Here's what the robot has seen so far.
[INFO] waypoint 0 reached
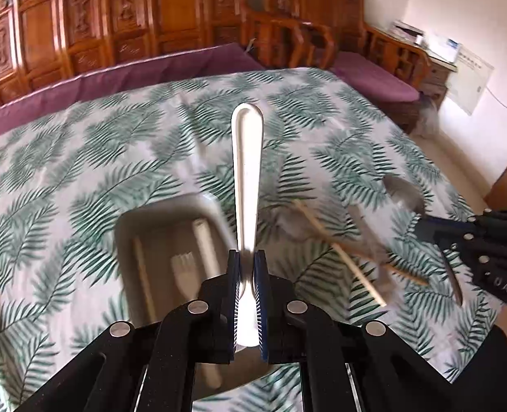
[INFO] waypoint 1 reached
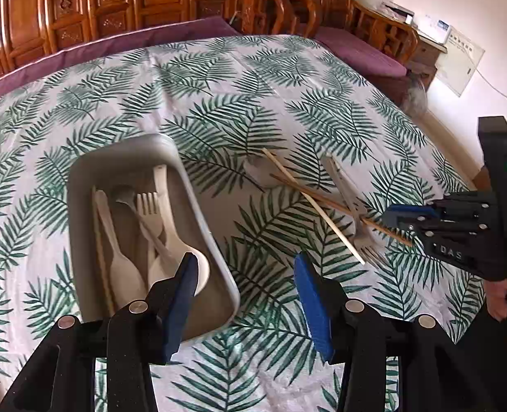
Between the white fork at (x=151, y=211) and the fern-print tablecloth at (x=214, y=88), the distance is 10.9 in.
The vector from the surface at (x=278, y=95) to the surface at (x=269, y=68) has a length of 4.4 in.
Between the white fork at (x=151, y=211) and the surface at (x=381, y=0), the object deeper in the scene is the surface at (x=381, y=0).
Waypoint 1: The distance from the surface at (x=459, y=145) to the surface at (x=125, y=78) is 76.4 in.
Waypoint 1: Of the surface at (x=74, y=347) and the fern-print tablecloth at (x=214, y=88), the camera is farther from the fern-print tablecloth at (x=214, y=88).
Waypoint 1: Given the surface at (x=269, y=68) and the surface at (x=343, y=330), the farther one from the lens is the surface at (x=269, y=68).
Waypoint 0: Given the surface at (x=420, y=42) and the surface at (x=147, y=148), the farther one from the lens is the surface at (x=420, y=42).
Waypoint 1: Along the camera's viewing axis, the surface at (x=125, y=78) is 16.1 in out.
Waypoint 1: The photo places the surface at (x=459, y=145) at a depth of 51.5 in.
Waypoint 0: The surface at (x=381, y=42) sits 45.0 in from the camera.
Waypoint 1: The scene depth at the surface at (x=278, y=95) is 16.7 in.
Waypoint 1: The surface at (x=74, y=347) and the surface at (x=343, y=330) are 3.2 in apart.
